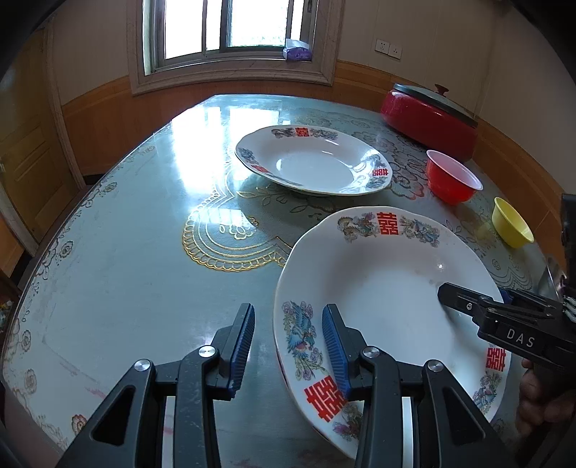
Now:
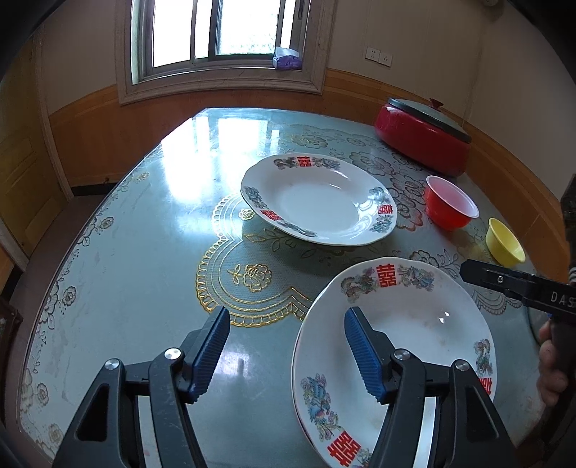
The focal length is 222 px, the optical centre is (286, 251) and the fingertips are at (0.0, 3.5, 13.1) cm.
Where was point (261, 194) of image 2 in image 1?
[255, 155]
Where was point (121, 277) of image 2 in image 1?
[116, 230]
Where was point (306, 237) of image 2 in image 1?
[293, 186]
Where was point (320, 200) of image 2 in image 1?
[315, 165]
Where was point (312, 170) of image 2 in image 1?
[309, 140]
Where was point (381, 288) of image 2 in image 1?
[381, 235]
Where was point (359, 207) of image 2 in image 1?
[353, 169]
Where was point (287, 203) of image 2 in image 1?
[281, 165]
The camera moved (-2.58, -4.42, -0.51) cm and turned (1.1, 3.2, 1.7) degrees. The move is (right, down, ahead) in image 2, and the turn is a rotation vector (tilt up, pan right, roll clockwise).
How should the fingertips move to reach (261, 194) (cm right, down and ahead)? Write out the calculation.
In image 1: (255, 155)
Lens distortion: too large to triangulate
Depth ~ 26.5 cm
Right of the camera ~ -3.1 cm
Down from the camera ~ -6.9 cm
Offset = (right, down, depth) - fingertips = (-3.1, -6.9, 26.5) - (0.0, 3.5, 13.1) = (-3.1, -10.4, 13.4) cm
Would the fingertips close on that exact spot? no
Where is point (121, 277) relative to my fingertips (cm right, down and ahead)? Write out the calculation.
In image 1: (116, 230)
Lens distortion: too large to triangulate
Depth ~ 19.3 cm
Right of the camera ~ -18.2 cm
Down from the camera ~ 2.9 cm
Offset = (right, down, depth) - fingertips = (-18.2, 2.9, 19.3) - (0.0, 3.5, 13.1) = (-18.2, -0.6, 6.2) cm
Would the fingertips close on that exact spot? no
